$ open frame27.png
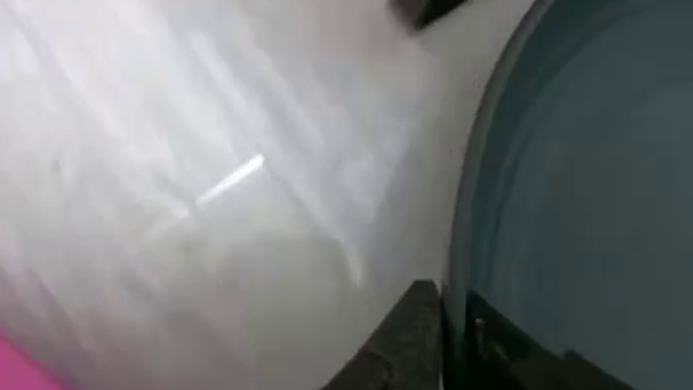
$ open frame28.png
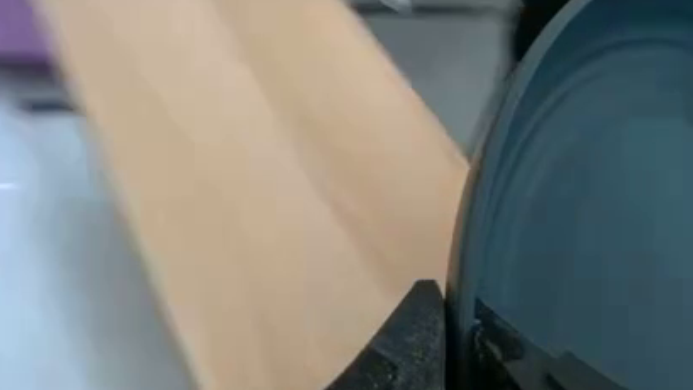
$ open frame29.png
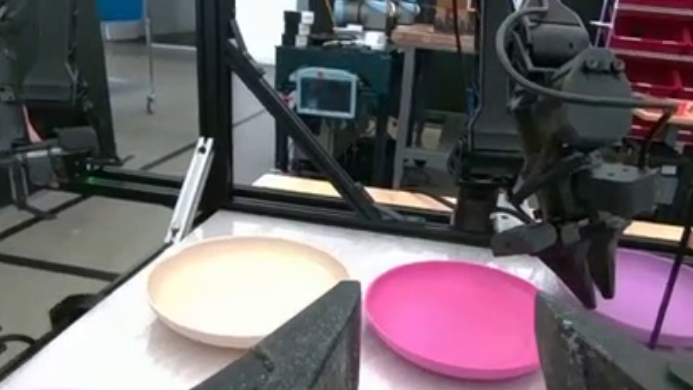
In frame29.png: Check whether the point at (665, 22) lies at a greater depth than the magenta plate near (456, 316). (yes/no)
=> Yes
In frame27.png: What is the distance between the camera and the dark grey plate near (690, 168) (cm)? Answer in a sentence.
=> The camera's distance to the dark grey plate near (690, 168) comes out to 13.5cm.
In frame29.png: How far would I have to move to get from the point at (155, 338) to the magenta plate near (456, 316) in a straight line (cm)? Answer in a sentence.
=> The distance separating the point at (155, 338) and the magenta plate near (456, 316) is roughly 27.7cm.
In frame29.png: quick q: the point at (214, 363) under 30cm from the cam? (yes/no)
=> No
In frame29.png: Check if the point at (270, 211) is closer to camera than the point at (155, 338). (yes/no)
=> No
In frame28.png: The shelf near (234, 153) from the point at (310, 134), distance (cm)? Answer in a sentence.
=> A straight line from the shelf near (234, 153) to the point at (310, 134) would be 4.5cm long.
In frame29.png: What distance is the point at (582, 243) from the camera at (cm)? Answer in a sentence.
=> Measured from the camera, the point at (582, 243) is 50.3cm away.
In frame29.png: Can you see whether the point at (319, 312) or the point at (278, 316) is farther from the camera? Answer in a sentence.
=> Of the two, the point at (319, 312) and the point at (278, 316), the farther is the point at (278, 316).
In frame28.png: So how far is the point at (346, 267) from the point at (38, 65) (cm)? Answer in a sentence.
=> Measured point to point, the point at (346, 267) and the point at (38, 65) are 33.8cm apart.
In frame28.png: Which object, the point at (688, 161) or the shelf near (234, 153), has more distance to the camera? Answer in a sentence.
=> Between the shelf near (234, 153) and the point at (688, 161), the one that lies farther from the camera is the shelf near (234, 153).
